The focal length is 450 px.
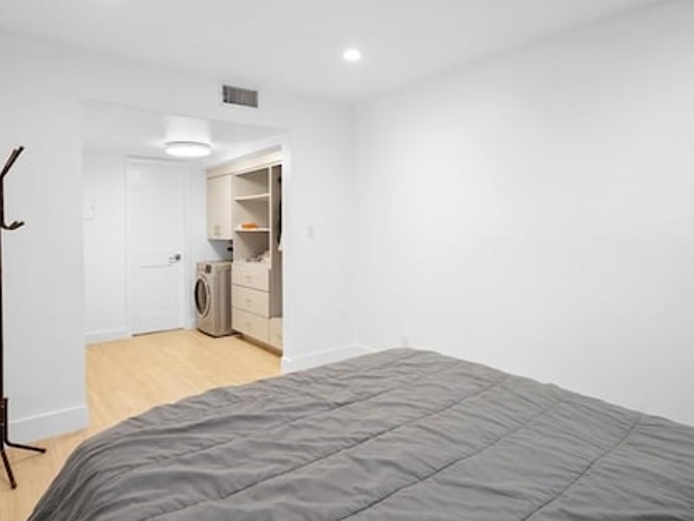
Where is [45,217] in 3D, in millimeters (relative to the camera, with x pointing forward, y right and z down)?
(2956, -1919, -288)

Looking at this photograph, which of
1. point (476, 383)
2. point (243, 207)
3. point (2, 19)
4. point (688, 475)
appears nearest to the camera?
point (688, 475)

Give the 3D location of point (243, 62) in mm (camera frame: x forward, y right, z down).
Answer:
(3246, -751, -1461)

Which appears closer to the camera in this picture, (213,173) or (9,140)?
(9,140)

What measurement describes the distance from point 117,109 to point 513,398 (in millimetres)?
3417

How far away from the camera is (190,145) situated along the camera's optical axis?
16.6 feet

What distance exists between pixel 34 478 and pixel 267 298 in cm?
270

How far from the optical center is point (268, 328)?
16.7 feet

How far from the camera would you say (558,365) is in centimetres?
295

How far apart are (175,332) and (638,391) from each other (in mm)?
5377

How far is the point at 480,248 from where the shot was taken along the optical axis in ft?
11.1

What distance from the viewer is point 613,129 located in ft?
8.46

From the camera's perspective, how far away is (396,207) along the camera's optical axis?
4.06m

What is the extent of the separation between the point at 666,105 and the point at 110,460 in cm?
297

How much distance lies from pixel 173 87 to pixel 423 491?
325 cm

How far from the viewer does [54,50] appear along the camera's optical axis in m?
2.90

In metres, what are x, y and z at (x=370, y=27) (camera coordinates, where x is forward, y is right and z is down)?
(2.70, 0.15, -1.45)

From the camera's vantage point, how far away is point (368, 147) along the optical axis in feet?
14.1

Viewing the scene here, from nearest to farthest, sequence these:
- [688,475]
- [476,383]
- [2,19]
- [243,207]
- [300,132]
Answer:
[688,475] → [476,383] → [2,19] → [300,132] → [243,207]

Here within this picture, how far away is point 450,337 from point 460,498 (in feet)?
8.46

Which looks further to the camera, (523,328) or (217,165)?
(217,165)

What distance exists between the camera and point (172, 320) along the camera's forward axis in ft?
20.7

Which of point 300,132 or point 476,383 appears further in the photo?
point 300,132
